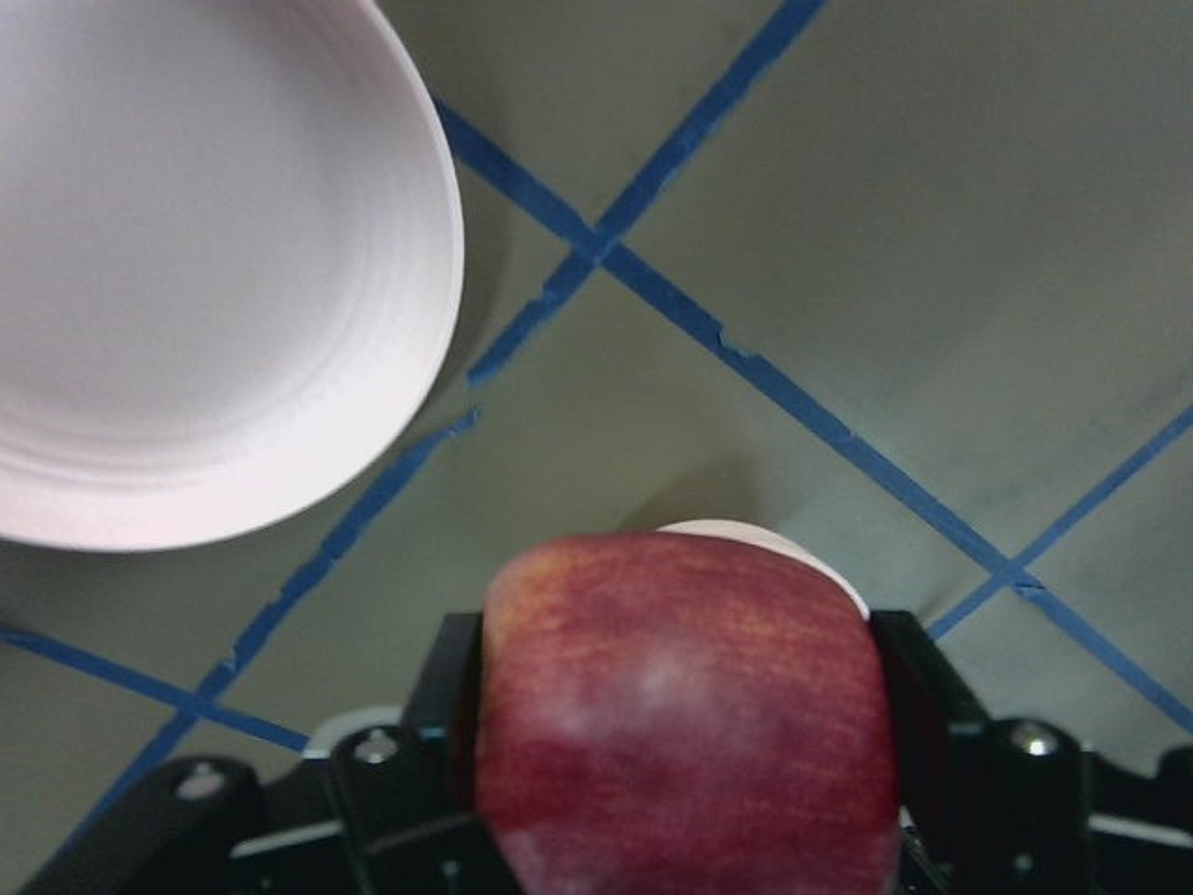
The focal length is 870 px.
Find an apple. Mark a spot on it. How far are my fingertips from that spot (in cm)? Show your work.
Where the fingertips would meet: pixel (674, 656), depth ≈ 15.9 cm
Apple: pixel (685, 731), depth ≈ 13.0 cm
Forward = object depth - fingertip depth = 13.0 - 15.9 = -2.9 cm
Right of the fingertips ≈ 0.0 cm
Down from the fingertips ≈ 0.4 cm
Distance = √(forward² + right² + down²) = √((-2.9)² + 0.0² + 0.4²) = 2.9 cm
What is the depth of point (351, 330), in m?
0.265
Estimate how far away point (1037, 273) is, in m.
0.306
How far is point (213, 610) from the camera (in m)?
0.319
